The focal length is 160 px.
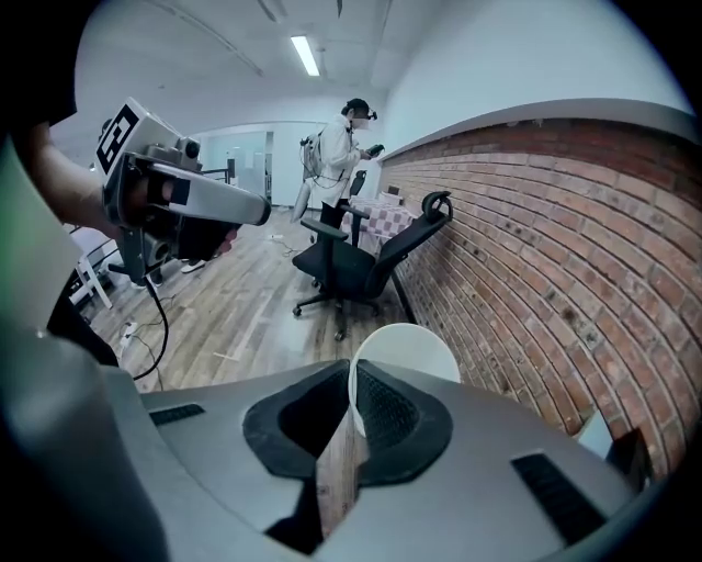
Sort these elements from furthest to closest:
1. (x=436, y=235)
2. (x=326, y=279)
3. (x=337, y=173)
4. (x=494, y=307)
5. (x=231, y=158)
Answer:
(x=231, y=158), (x=337, y=173), (x=436, y=235), (x=326, y=279), (x=494, y=307)

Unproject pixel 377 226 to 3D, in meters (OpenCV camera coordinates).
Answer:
(0.192, -0.500, 1.436)

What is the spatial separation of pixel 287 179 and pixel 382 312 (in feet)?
13.020

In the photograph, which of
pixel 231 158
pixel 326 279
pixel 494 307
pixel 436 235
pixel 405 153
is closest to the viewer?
pixel 494 307

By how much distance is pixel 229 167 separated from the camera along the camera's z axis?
10.637ft

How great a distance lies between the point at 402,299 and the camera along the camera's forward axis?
155.2cm

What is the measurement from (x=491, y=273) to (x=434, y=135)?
3.618 ft

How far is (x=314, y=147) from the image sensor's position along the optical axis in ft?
3.897

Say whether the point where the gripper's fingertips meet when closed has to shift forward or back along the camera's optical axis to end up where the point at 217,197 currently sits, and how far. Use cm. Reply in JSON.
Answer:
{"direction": "back", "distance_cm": 1.9}

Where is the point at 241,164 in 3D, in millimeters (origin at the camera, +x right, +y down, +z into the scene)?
(-3239, -3336, 3513)

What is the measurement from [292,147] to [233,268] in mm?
3402

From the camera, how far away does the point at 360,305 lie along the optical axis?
4.747 feet

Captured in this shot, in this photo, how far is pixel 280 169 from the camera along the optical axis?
3385 mm

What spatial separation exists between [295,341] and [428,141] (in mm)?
1898

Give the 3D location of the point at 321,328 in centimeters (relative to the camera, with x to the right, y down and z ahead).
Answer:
(-25.6, 34.4, 117.9)

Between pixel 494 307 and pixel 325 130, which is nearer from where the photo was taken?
pixel 494 307

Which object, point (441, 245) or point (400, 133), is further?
point (400, 133)

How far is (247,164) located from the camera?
360.1 cm

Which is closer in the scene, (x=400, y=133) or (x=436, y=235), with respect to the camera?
(x=436, y=235)

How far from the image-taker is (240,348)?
0.905 meters

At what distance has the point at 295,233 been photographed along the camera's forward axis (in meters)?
2.577

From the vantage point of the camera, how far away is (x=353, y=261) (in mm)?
1123

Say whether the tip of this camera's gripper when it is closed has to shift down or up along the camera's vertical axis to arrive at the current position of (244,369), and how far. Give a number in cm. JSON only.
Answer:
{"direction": "down", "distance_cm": 46.8}

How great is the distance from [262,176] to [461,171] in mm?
5256

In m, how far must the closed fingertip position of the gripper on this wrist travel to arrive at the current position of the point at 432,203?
0.791

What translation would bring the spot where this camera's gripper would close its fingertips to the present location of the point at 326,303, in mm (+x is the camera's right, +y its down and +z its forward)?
(-255, 132, 1299)

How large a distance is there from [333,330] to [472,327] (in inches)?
34.89
